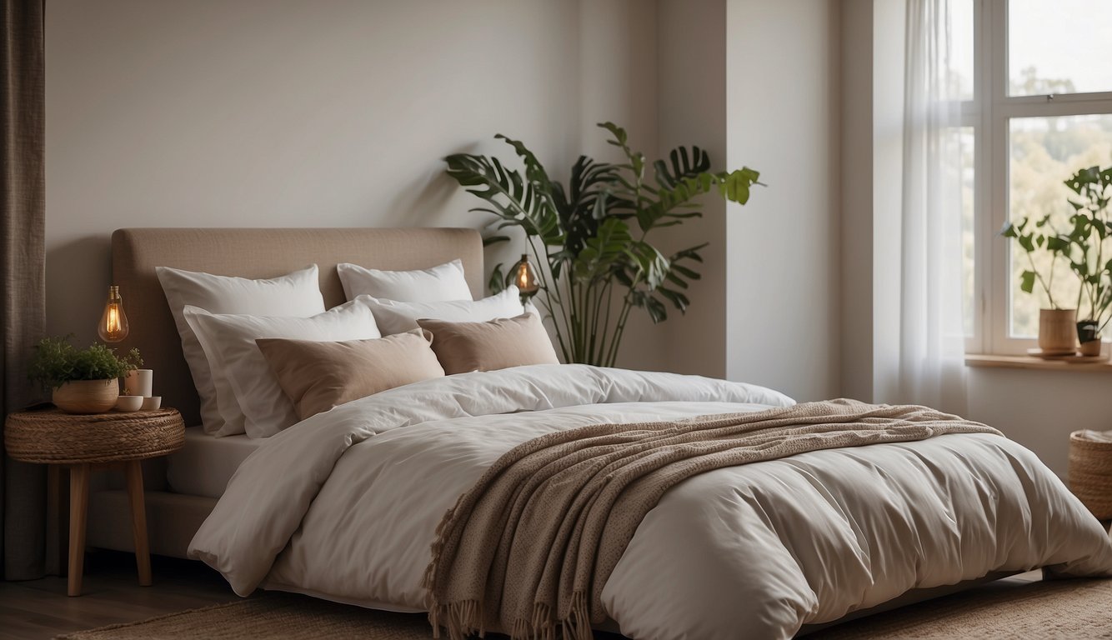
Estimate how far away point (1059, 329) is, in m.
6.371
